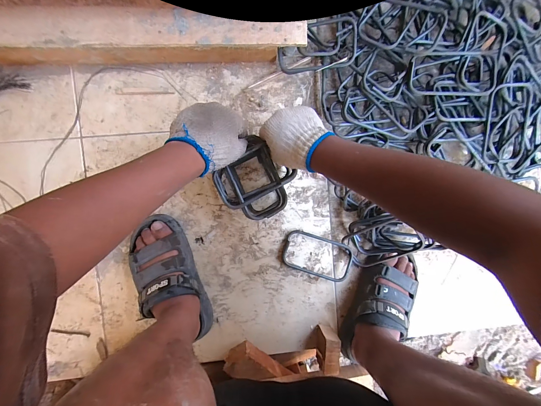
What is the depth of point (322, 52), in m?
0.446
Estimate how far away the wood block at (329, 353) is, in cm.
50.7
